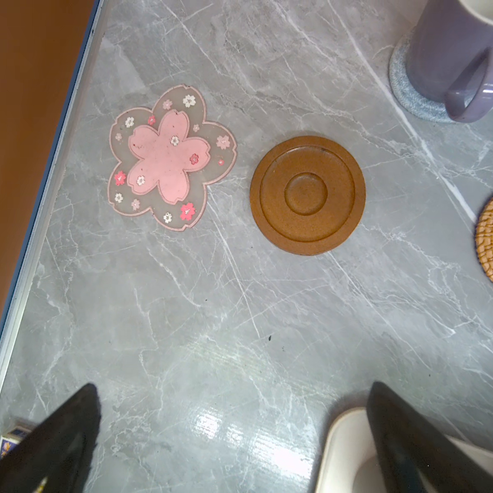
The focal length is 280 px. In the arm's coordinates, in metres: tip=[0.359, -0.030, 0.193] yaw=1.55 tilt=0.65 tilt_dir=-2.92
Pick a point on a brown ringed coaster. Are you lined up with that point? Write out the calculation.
Brown ringed coaster: at (308, 196)
Where the gripper would land if lowered vertically: (263, 328)
Error right in the image ≈ 0.047 m
Error up in the image ≈ 0.119 m
Image right, in the arm's axes = (cos(yaw), sin(yaw)) = (cos(1.55), sin(1.55)) = (0.021, 1.000)
Image up, in the arm's axes = (-sin(yaw), cos(yaw)) = (-1.000, 0.021)
Move = error right × image right + error up × image up = 0.047 × (0.021, 1.000) + 0.119 × (-1.000, 0.021) = (-0.118, 0.049) m
Goal = tip + move = (0.359, -0.030) + (-0.118, 0.049) = (0.241, 0.019) m
Length of the move = √((-0.118)² + 0.049²) = 0.128 m
Lined up (within 0.02 m)? 0.128 ≥ 0.02, so no
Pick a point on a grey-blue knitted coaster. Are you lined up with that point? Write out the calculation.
Grey-blue knitted coaster: at (408, 93)
Where the gripper would land if lowered vertically: (263, 328)
Error right in the image ≈ 0.144 m
Error up in the image ≈ 0.208 m
Image right, in the arm's axes = (cos(yaw), sin(yaw)) = (cos(1.55), sin(1.55)) = (0.021, 1.000)
Image up, in the arm's axes = (-sin(yaw), cos(yaw)) = (-1.000, 0.021)
Move = error right × image right + error up × image up = 0.144 × (0.021, 1.000) + 0.208 × (-1.000, 0.021) = (-0.205, 0.148) m
Goal = tip + move = (0.359, -0.030) + (-0.205, 0.148) = (0.154, 0.118) m
Length of the move = √((-0.205)² + 0.148²) = 0.253 m
Lined up (within 0.02 m)? 0.253 ≥ 0.02, so no
